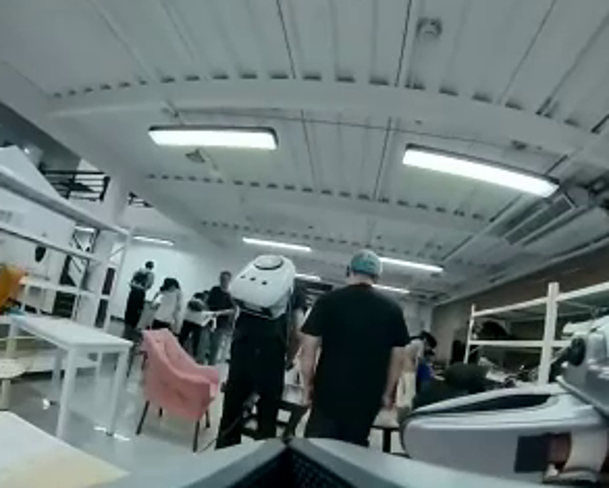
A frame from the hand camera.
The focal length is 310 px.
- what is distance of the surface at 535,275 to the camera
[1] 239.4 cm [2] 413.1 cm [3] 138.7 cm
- 2
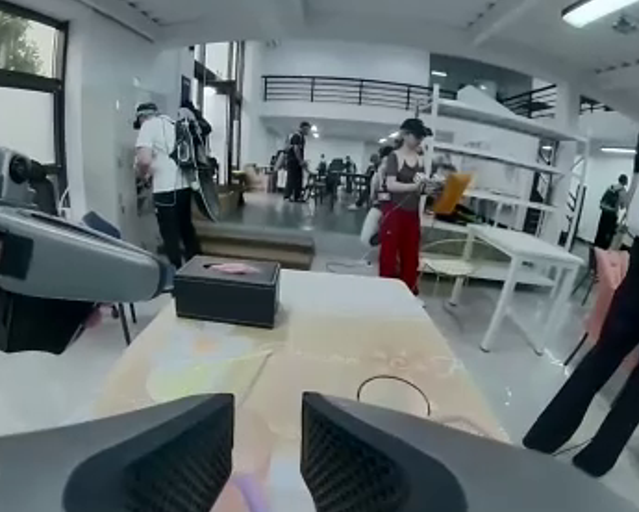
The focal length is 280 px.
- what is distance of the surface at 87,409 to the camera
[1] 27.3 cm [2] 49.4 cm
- 1
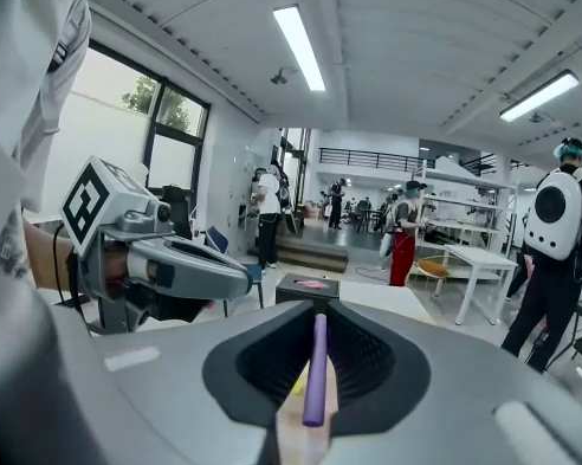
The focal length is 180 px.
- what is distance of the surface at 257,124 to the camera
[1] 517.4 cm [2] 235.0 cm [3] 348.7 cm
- 3
